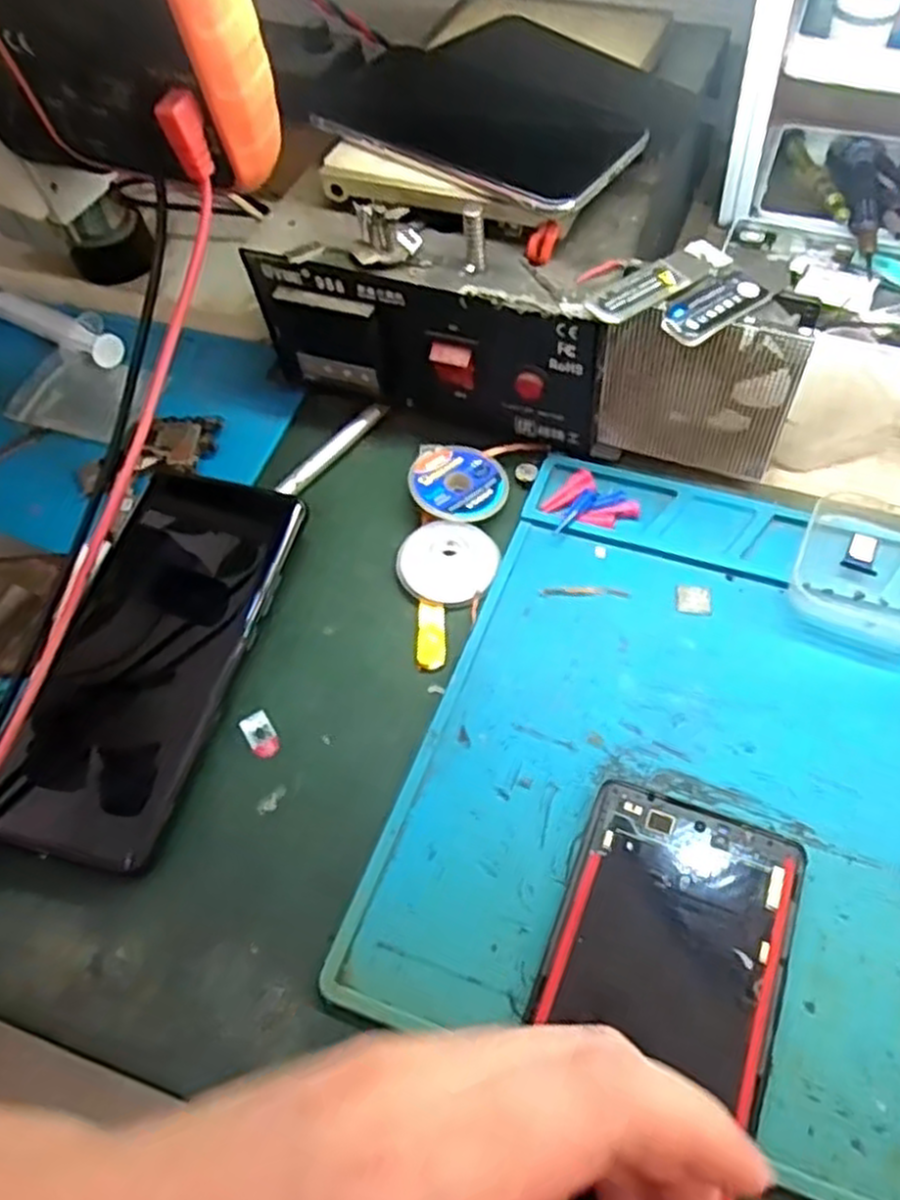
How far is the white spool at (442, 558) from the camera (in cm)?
34.3
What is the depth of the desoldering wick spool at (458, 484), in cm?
36.3
